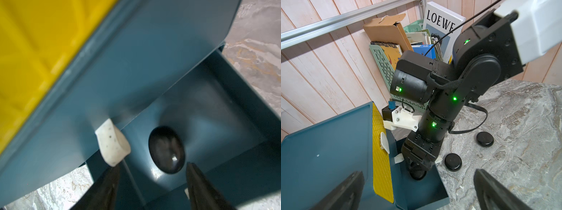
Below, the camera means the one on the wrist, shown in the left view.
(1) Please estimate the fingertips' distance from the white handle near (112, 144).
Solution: 4.6 cm from the fingertips.
